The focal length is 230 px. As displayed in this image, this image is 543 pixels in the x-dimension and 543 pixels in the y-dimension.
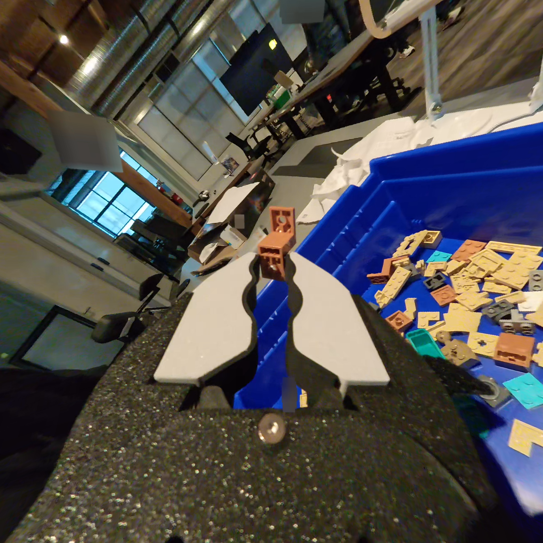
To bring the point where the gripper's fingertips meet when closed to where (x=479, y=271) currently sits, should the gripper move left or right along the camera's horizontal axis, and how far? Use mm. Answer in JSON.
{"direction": "right", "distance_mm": 174}

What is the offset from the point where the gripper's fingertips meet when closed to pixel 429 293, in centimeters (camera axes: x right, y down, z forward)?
(14.9, 3.0, 7.1)

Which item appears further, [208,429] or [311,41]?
[311,41]

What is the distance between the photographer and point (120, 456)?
0.148ft

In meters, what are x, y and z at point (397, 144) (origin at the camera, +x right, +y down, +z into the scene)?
(0.180, -0.183, 0.327)

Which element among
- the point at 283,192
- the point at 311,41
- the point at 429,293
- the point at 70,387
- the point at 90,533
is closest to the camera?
the point at 90,533

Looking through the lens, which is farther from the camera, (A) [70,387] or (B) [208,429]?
(A) [70,387]

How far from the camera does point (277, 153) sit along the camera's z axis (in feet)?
16.04

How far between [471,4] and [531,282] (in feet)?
14.91

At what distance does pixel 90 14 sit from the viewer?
329.8cm

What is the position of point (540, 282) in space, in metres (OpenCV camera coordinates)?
(0.190, 0.008, 0.161)

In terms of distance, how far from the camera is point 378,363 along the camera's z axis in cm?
6.8

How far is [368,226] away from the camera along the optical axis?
9.74 inches

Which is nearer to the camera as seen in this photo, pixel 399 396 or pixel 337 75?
pixel 399 396

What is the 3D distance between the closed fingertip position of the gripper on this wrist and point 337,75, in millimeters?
2571

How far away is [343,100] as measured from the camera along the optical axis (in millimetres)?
2880

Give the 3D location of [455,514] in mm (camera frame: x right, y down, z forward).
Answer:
(32, 42, 39)

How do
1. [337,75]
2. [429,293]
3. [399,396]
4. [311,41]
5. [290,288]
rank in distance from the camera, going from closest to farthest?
[399,396] < [290,288] < [429,293] < [337,75] < [311,41]

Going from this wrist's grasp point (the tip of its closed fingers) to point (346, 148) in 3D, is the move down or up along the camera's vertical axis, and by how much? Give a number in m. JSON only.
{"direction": "up", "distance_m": 0.297}

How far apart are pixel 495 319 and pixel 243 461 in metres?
0.20

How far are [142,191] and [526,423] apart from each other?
3418mm

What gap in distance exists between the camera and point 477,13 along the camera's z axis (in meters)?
2.39

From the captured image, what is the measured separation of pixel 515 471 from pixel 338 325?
15.0cm

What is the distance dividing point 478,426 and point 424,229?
18.2 cm

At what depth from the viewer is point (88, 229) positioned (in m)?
3.83

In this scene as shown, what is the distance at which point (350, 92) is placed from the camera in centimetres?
240.7

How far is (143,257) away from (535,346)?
2.27 meters
